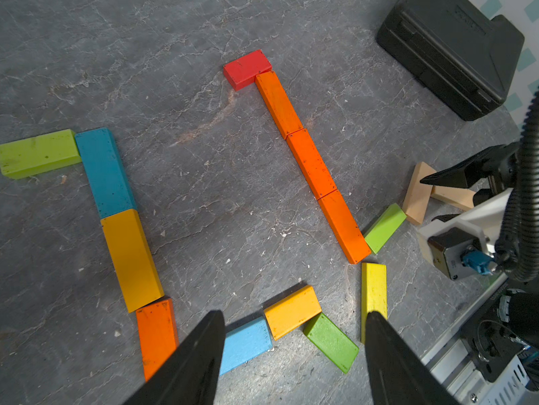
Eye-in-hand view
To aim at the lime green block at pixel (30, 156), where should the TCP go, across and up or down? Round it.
left 25 centimeters, up 2 centimeters

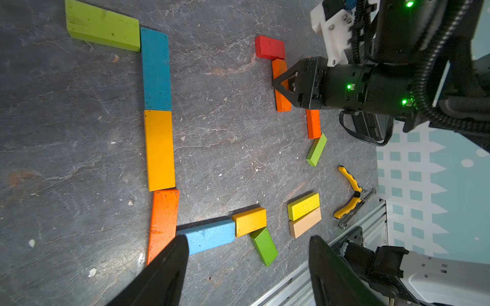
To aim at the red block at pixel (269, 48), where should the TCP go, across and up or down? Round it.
right 4 centimeters, up 10 centimeters

